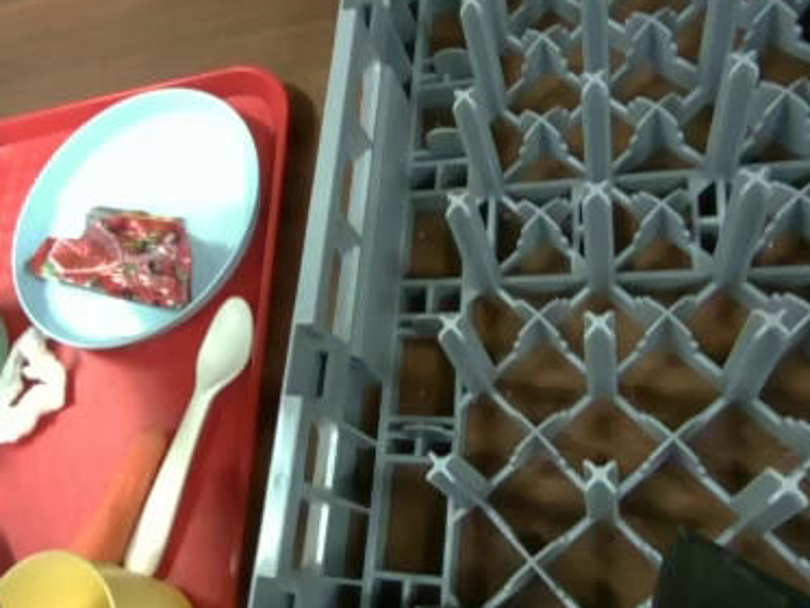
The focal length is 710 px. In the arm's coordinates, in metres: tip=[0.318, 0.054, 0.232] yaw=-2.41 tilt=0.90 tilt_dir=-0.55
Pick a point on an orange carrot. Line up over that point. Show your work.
Orange carrot: at (100, 543)
Spot straight below the gripper: (516, 603)
Gap right in the picture ≈ -0.205 m
Gap up in the picture ≈ 0.029 m
Picture right, in the arm's axes = (cos(yaw), sin(yaw)) = (cos(-2.41), sin(-2.41)) = (-0.744, -0.668)
Picture up, in the arm's axes = (-sin(yaw), cos(yaw)) = (0.668, -0.744)
Move = gap right × picture right + gap up × picture up = -0.205 × (-0.744, -0.668) + 0.029 × (0.668, -0.744) = (0.172, 0.115) m
New position = tip + move = (0.318, 0.054) + (0.172, 0.115) = (0.490, 0.169) m
Distance to move = √(0.172² + 0.115²) = 0.207 m
Lined up already (within 0.02 m)? 0.207 ≥ 0.02, so no
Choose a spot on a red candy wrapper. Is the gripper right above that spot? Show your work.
Red candy wrapper: at (129, 255)
Spot straight below the gripper: (516, 603)
Gap right in the picture ≈ -0.206 m
Gap up in the picture ≈ 0.196 m
Picture right, in the arm's axes = (cos(yaw), sin(yaw)) = (cos(-2.41), sin(-2.41)) = (-0.744, -0.668)
Picture up, in the arm's axes = (-sin(yaw), cos(yaw)) = (0.668, -0.744)
Move = gap right × picture right + gap up × picture up = -0.206 × (-0.744, -0.668) + 0.196 × (0.668, -0.744) = (0.284, -0.008) m
New position = tip + move = (0.318, 0.054) + (0.284, -0.008) = (0.602, 0.046) m
Distance to move = √(0.284² + (-0.008)²) = 0.284 m
Lined up (within 0.02 m)? 0.284 ≥ 0.02, so no
